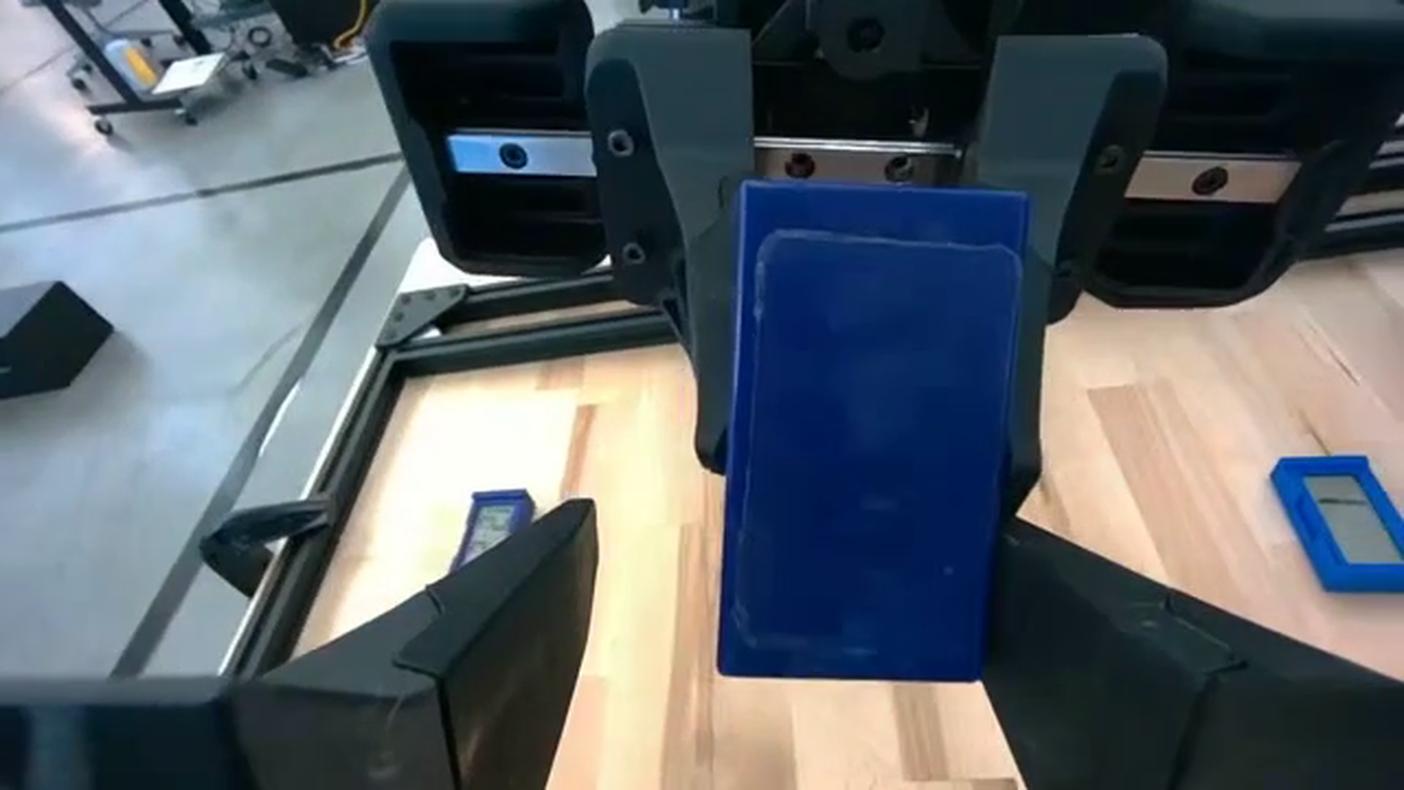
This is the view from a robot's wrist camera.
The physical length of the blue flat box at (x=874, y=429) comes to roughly 5.9 cm.
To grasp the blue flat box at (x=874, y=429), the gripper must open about 3.2 cm.
